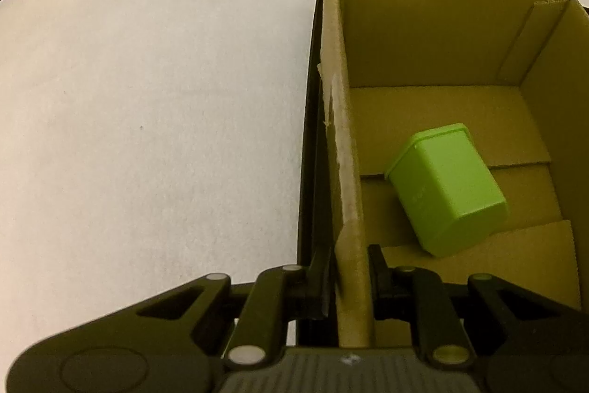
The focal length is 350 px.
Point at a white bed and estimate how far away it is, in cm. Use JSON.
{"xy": [143, 90], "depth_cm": 25.2}
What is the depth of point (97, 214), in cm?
20.8
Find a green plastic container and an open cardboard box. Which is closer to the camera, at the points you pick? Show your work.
Green plastic container: at (448, 194), depth ≈ 15.7 cm
Open cardboard box: at (340, 137), depth ≈ 11.9 cm
Comparison: 11.9 < 15.7
Closer: open cardboard box
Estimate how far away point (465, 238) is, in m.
0.17
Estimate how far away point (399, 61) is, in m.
0.22
